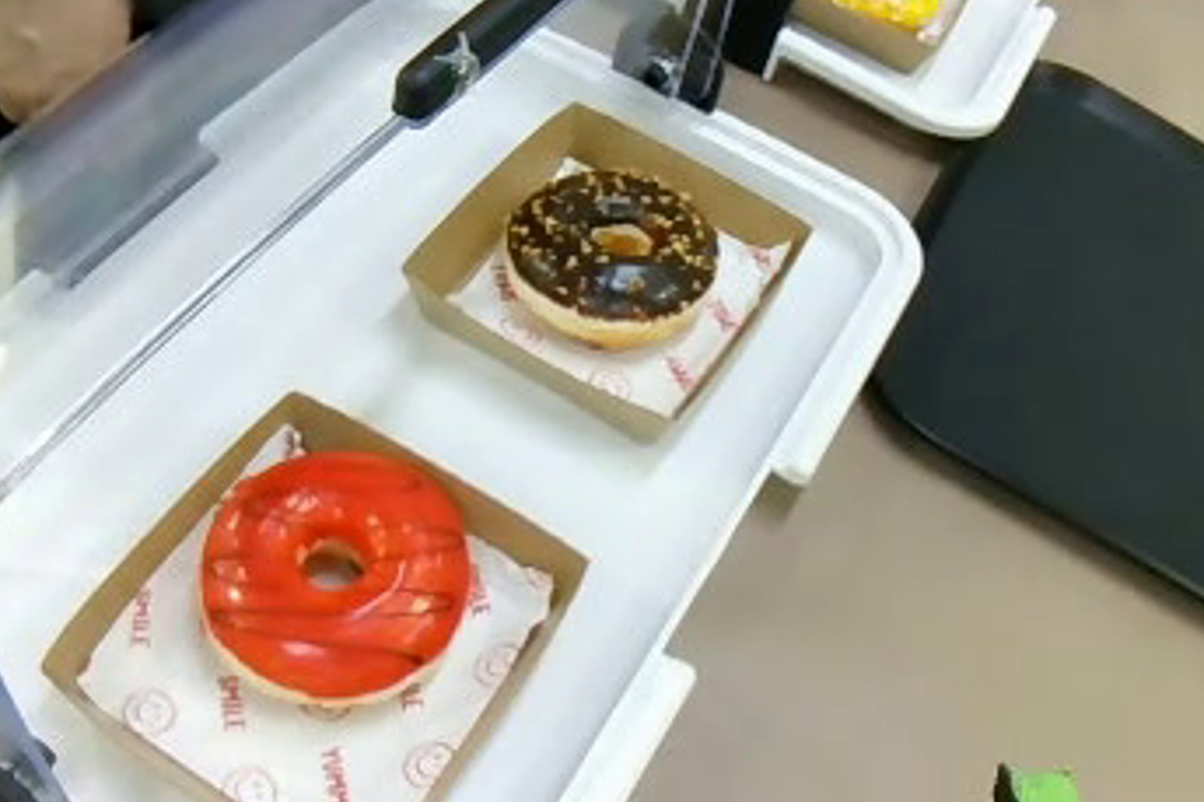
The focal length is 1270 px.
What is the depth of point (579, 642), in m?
0.454
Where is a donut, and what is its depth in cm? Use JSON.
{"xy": [337, 562], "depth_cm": 43.2}
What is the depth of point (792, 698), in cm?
46.1
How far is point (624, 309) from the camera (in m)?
0.518
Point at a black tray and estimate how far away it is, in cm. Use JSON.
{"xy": [1128, 334], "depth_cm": 61.8}
